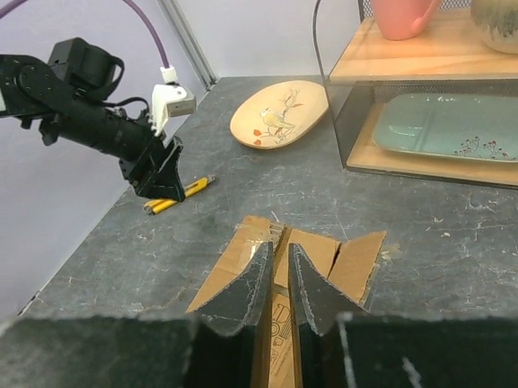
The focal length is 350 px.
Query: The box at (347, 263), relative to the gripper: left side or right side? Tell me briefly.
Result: Going by the photo, right.
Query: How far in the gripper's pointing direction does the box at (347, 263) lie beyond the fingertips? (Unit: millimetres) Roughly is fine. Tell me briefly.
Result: Something like 71 mm.
